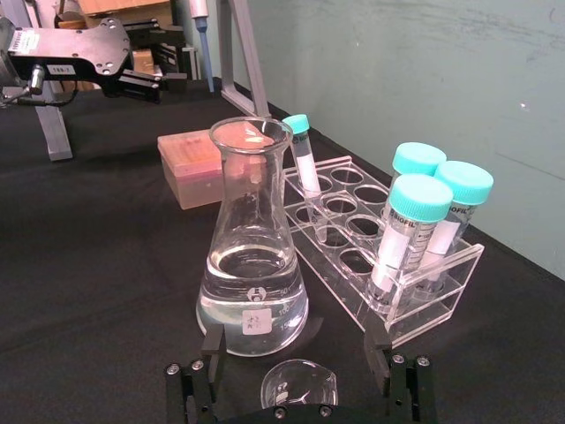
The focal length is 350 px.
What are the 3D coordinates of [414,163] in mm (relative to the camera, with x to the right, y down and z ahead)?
(88, -32, 229)

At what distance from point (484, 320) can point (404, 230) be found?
5.39 inches

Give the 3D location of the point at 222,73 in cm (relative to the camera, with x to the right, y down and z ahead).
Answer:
(-11.3, -26.6, 66.1)

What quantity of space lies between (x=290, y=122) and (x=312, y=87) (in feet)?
2.493

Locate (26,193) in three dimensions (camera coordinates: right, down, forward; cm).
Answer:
(-28.9, -2.2, 39.0)

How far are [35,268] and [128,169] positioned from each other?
18.0 centimetres

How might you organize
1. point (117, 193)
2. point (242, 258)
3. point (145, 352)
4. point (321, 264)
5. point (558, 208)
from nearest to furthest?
point (242, 258), point (145, 352), point (321, 264), point (117, 193), point (558, 208)

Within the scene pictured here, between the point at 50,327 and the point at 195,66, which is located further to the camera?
the point at 195,66

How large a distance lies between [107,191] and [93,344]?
0.686 feet

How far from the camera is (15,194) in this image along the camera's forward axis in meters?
0.389

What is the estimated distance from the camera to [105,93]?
316 mm

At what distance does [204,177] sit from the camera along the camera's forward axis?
37.2cm

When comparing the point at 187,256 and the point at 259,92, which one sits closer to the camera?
the point at 187,256

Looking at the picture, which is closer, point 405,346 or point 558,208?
point 405,346

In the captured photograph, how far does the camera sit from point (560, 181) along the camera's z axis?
0.529 m

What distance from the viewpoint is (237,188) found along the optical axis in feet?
0.618

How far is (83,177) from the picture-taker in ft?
1.385

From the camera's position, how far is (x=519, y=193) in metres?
0.585

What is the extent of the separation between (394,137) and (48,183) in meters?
0.663

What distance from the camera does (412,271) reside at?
219 mm

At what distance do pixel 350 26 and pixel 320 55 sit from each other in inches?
5.08

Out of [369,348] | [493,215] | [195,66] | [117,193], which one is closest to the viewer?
[369,348]

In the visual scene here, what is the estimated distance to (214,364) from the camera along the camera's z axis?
13.6 centimetres
